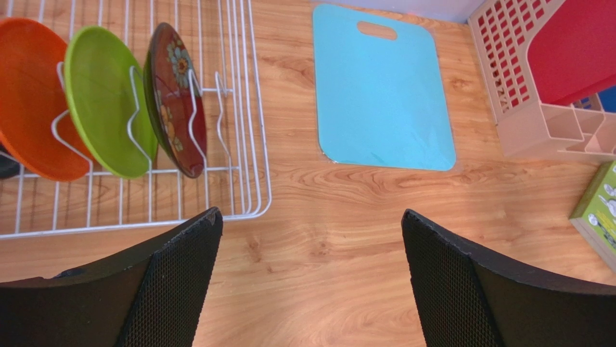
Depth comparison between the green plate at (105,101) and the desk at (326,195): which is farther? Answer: the desk
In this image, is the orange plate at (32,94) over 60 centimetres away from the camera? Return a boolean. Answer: false
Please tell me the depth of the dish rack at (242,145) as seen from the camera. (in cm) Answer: 42.8 centimetres
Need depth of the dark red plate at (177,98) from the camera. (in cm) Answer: 31.5 centimetres
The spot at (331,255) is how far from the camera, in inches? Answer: 16.6 inches
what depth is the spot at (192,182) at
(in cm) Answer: 39.3 centimetres
